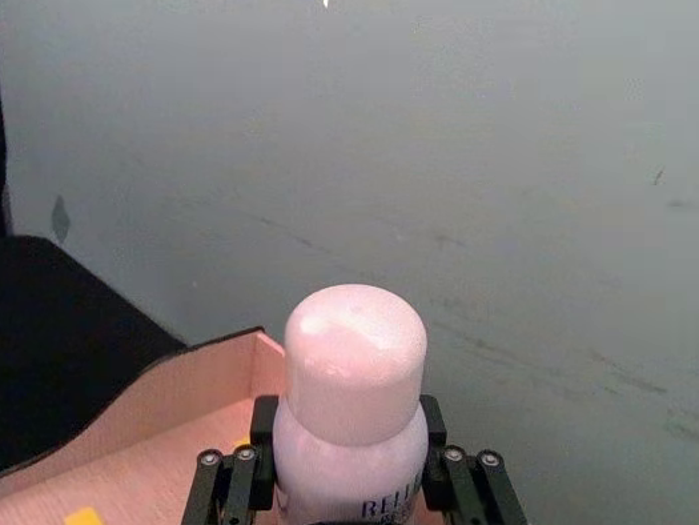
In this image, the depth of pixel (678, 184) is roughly 260 mm.
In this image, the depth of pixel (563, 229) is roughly 299 mm.
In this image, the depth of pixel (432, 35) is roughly 323 mm.
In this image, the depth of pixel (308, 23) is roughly 382 mm.
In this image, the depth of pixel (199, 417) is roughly 352 mm.
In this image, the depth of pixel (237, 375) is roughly 365 mm.
